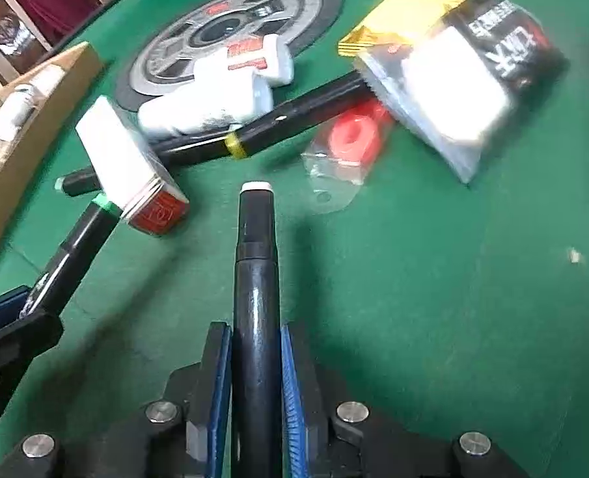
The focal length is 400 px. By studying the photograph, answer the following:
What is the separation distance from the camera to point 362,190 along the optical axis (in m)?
0.17

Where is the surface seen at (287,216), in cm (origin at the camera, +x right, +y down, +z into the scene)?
(-0.3, -1.0, 18.1)

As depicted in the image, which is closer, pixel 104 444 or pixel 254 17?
pixel 104 444

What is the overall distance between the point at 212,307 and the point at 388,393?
82 mm

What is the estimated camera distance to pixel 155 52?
346 mm

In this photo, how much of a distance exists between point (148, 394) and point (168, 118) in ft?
0.51

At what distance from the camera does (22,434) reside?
154mm

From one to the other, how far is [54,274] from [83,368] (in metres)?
0.06

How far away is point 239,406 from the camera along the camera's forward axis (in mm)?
101

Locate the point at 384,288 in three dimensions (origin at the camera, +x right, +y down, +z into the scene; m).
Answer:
(0.034, 0.018, 0.147)

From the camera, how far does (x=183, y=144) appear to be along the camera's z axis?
0.22 meters

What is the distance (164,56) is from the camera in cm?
33.1

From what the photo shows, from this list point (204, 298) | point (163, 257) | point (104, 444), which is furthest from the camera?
point (163, 257)

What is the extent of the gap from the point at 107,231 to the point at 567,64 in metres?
0.26

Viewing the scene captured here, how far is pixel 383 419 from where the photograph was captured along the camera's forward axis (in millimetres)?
76

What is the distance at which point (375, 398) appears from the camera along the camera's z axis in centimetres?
12.5

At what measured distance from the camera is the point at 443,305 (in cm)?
13.6

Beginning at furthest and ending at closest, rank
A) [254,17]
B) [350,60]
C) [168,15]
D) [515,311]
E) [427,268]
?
[168,15] > [254,17] > [350,60] > [427,268] > [515,311]

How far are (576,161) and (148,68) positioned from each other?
1.125 feet

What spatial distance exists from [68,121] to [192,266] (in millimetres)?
259

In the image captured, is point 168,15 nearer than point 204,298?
No

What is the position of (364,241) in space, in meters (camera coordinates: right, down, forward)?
(0.028, 0.001, 0.161)
